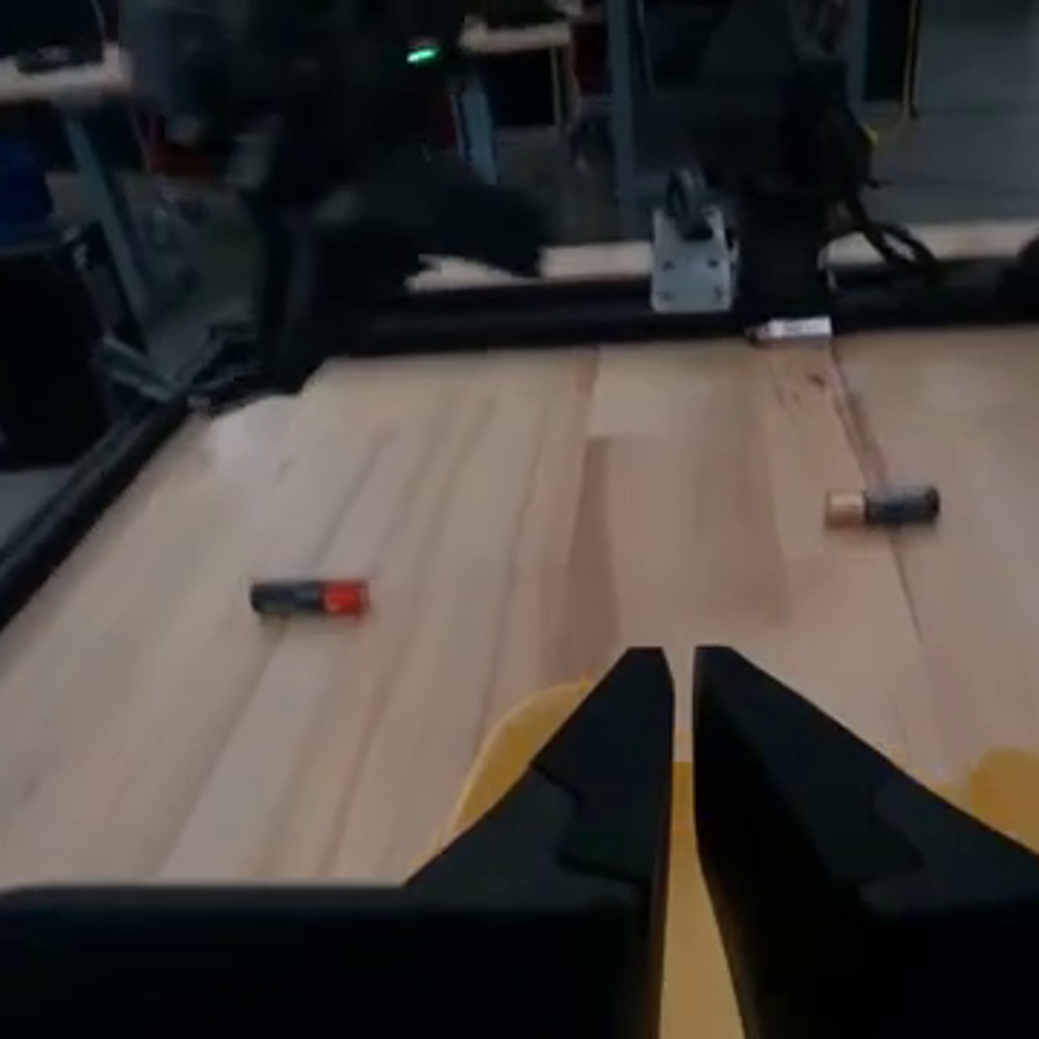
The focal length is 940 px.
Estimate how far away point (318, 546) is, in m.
0.443
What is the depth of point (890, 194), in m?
3.063
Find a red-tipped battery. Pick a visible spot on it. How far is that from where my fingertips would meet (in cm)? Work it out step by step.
Where the fingertips would meet: pixel (673, 691), depth ≈ 11.0 cm
Red-tipped battery: pixel (281, 595), depth ≈ 39.8 cm
Ahead = object depth - fingertip depth = 39.8 - 11.0 = 28.8 cm
Right of the fingertips ≈ -14.0 cm
Down from the fingertips ≈ 1.0 cm
Straight-line distance = sqrt(ahead^2 + right^2 + down^2) = sqrt(28.8^2 + (-14.0)^2 + 1.0^2) = 32.0 cm
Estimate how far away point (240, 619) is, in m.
0.403
